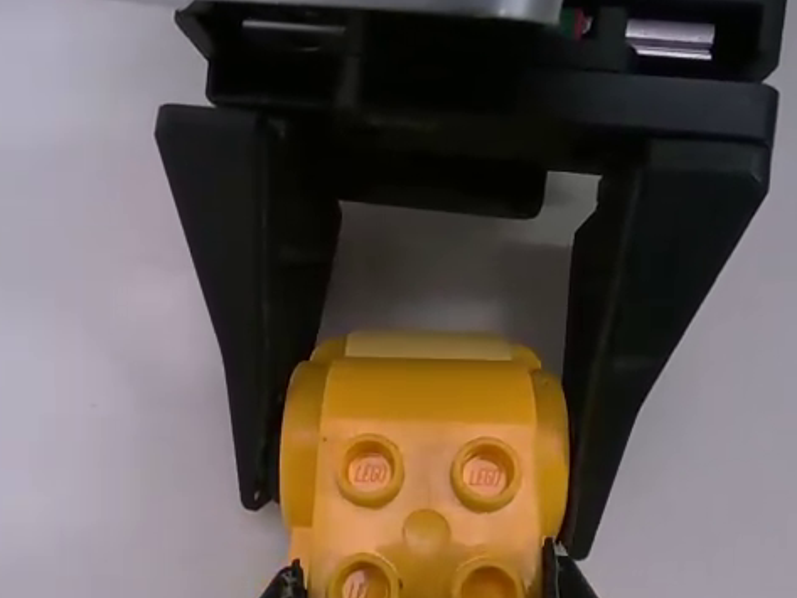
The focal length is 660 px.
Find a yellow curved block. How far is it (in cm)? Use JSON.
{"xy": [425, 448], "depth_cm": 9.6}
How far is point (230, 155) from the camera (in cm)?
10.9
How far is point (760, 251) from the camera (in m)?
0.176
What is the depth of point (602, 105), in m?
0.100
